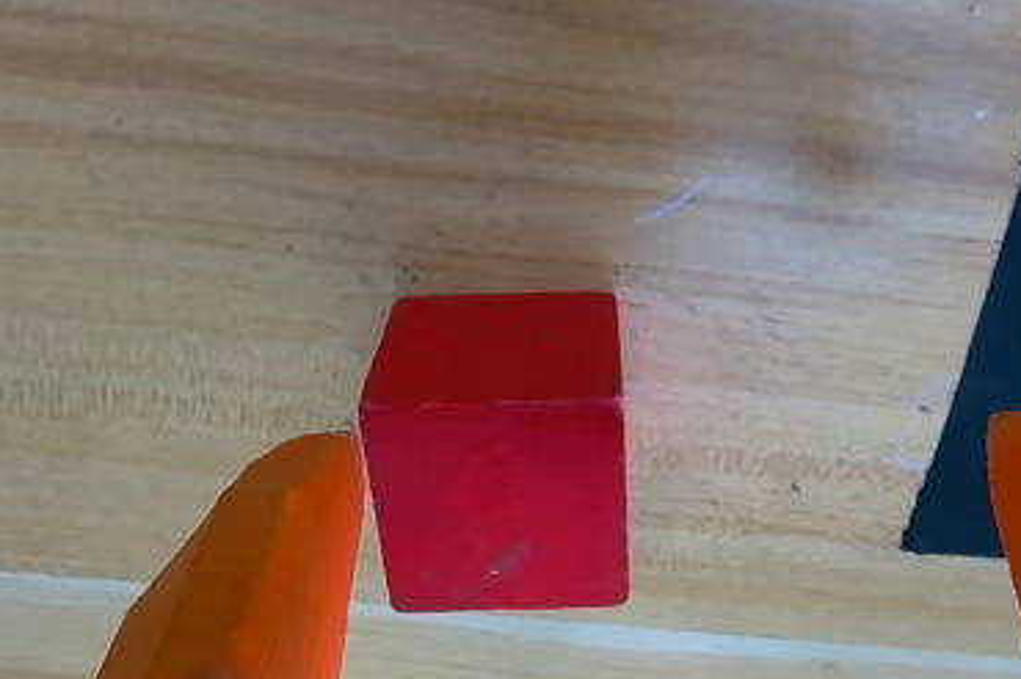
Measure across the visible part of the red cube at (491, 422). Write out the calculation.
Physical span ~ 5.3 cm
Opposite edges: (486, 297), (500, 606)
Span in the image = sqrt((500 - 486)**2 + (606 - 297)**2) = 309 px
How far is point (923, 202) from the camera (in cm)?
18.9
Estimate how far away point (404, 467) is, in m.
0.165
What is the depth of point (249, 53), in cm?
17.4
